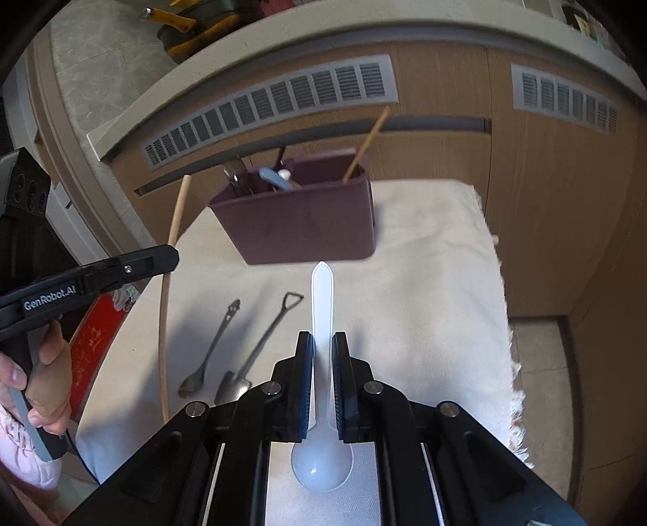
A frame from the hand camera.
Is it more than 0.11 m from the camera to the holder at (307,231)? Yes
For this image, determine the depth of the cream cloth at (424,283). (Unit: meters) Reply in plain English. Roughly 0.239 m.
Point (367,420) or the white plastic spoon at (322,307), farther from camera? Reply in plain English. It would be the white plastic spoon at (322,307).
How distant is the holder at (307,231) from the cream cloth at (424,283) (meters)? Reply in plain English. 0.137 m or so.
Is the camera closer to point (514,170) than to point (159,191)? Yes
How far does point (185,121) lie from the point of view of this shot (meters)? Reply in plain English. Its depth is about 0.389 m.
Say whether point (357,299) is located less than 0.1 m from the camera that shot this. No
